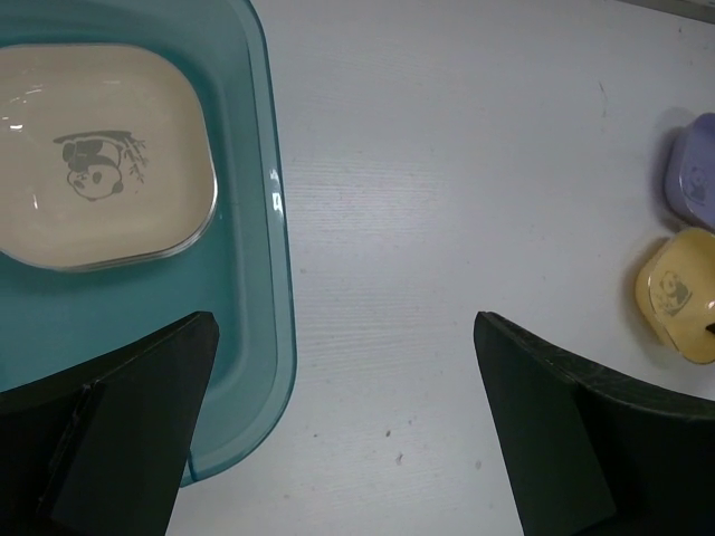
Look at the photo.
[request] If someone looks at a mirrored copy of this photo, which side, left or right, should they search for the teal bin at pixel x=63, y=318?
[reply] Right
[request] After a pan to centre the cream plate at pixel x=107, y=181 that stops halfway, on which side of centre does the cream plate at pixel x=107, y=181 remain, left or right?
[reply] Left
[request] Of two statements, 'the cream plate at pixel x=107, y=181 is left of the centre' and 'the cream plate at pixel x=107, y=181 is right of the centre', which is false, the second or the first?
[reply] The second
